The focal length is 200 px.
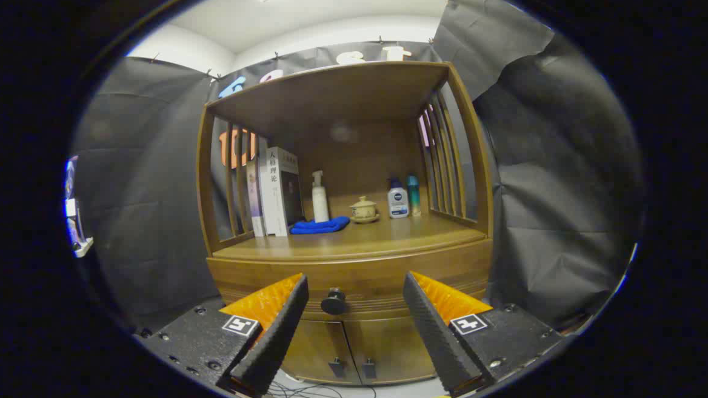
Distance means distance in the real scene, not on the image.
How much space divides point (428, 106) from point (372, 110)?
0.164 m

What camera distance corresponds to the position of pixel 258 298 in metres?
0.096

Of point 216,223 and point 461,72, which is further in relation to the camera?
point 461,72

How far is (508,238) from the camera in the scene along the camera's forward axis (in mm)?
697

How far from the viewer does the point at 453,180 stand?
40.5 centimetres

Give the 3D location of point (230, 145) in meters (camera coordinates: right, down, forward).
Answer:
(-0.321, -0.157, 0.411)

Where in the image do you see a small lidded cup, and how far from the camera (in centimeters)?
[364, 209], 55.5 centimeters

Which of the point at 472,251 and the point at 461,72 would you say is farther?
the point at 461,72

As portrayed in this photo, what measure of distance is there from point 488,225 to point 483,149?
14.5 centimetres

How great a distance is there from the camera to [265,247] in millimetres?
369

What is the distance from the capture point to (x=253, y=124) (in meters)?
0.480

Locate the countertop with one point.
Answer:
[383,235]

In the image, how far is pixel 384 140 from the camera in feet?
2.034

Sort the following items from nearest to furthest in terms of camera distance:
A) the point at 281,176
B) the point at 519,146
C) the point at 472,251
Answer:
the point at 472,251
the point at 281,176
the point at 519,146

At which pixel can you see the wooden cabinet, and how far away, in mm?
(353, 263), 275 mm

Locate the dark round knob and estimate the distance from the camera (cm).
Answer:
[333,301], 24.1 cm

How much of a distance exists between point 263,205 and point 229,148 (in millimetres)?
203

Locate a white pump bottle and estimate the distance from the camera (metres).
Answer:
(319,198), 0.596 metres

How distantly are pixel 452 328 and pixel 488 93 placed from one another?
1.131m

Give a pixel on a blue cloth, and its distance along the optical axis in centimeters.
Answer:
[320, 225], 48.9 centimeters

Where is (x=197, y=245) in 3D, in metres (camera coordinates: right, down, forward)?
(-0.976, 0.328, 0.885)

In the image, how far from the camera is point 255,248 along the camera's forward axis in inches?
14.50

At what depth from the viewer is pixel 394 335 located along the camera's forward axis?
27.0 cm
